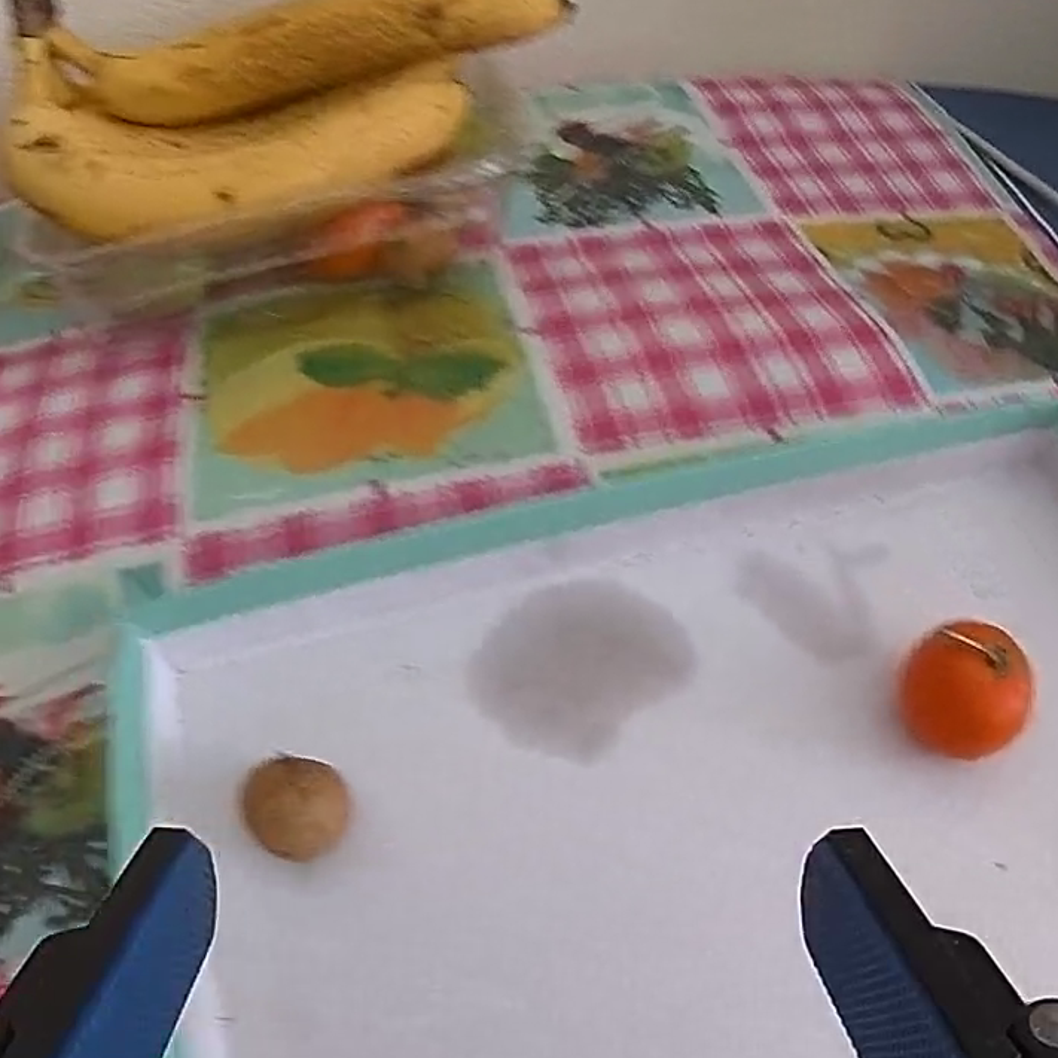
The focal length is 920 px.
**From the camera, how far is the orange near (964, 689)?
(1) 72.2 centimetres
(2) 20.0 centimetres
(3) 137.3 centimetres
(4) 38.0 centimetres**
2

**What's the grasp width for the small brown fruit near (295, 802)?
(1) 4.0 centimetres
(2) 2.5 centimetres**
2

